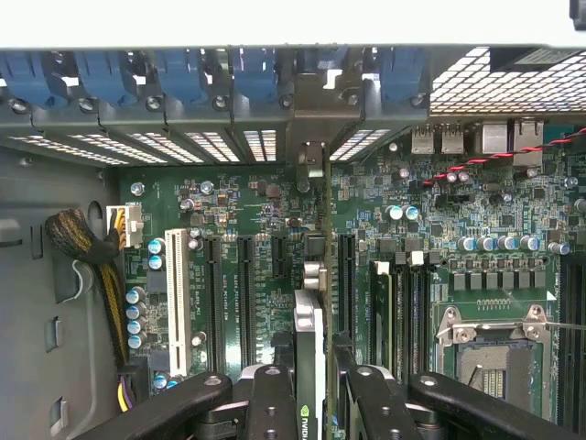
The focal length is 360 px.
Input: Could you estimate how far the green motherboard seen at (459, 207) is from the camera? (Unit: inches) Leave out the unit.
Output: 8.8
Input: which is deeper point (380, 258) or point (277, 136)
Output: point (380, 258)
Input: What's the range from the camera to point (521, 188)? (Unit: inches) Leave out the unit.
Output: 8.9
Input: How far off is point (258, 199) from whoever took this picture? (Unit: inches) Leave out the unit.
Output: 8.6
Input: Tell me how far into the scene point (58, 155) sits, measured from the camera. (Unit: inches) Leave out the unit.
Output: 5.9
